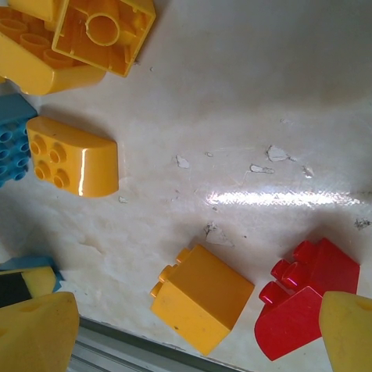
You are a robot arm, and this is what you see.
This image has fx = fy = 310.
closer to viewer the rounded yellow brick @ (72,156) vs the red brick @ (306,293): The red brick
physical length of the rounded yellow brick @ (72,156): 2 inches
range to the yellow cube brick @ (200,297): 6 inches
